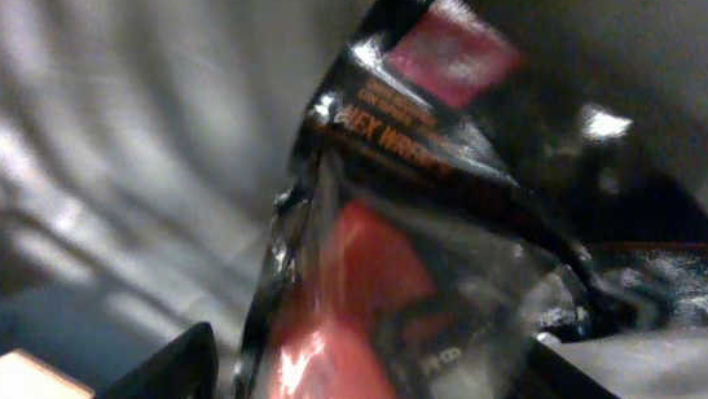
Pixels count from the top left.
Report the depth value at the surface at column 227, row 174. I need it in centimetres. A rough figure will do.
9 centimetres

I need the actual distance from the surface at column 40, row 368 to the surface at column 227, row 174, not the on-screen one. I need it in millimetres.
78 millimetres

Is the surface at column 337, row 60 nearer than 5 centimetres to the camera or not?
no

